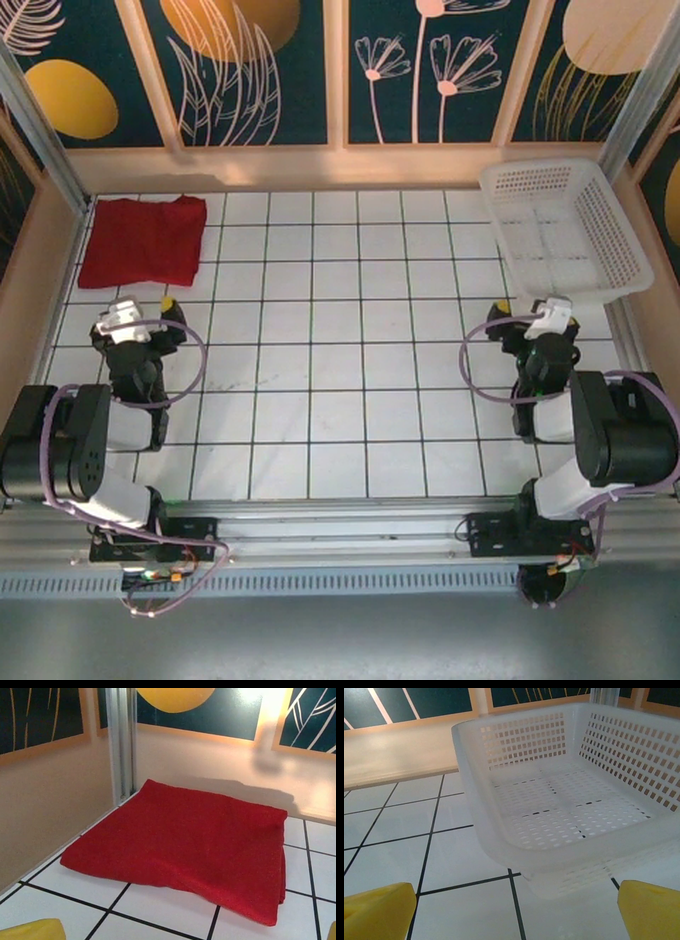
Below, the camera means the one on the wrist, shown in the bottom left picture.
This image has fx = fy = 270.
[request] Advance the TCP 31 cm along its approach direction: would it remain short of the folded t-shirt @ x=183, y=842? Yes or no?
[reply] No
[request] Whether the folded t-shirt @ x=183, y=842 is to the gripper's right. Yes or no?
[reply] No
